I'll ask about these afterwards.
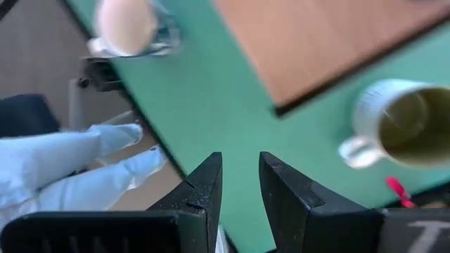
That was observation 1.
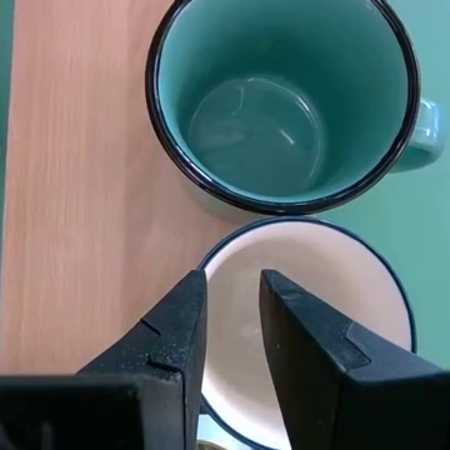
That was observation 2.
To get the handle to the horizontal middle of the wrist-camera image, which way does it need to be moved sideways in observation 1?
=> Left.
